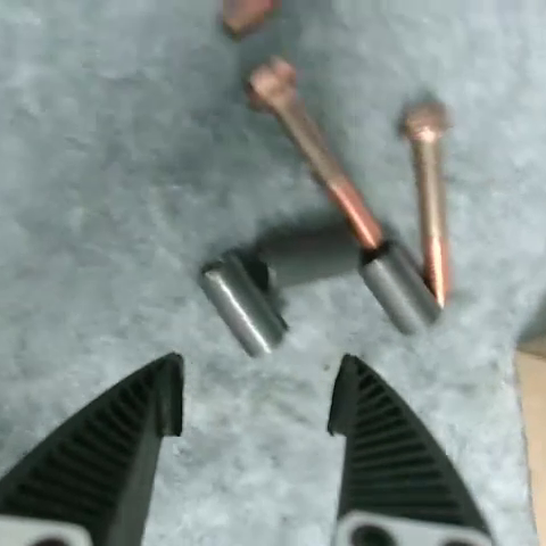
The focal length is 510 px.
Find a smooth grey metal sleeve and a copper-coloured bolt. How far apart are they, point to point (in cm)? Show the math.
Smooth grey metal sleeve: pixel (246, 309), depth ≈ 17.2 cm
Copper-coloured bolt: pixel (425, 124), depth ≈ 18.7 cm
Offset across the image ≈ 9.3 cm
Depth offset = 18.7 - 17.2 = 1.5 cm
Straight-line distance = √(offset across the image² + depth offset²) = √(9.3² + 1.5²) = 9.4 cm
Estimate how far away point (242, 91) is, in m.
0.177
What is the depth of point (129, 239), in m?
0.172
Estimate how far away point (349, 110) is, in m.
0.189
